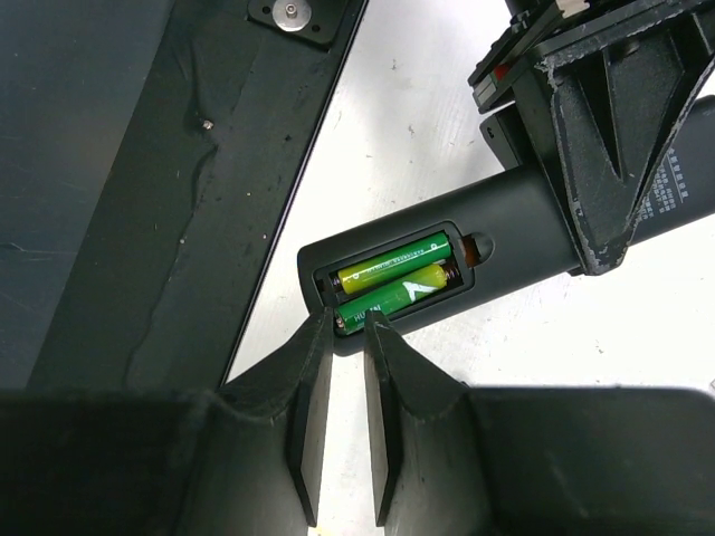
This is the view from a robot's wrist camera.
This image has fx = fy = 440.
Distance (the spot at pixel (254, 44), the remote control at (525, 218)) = 272 mm
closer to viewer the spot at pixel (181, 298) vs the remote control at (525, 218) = The remote control at (525, 218)
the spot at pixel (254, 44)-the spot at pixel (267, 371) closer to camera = The spot at pixel (267, 371)
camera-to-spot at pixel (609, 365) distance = 344 mm
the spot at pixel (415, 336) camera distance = 338 mm
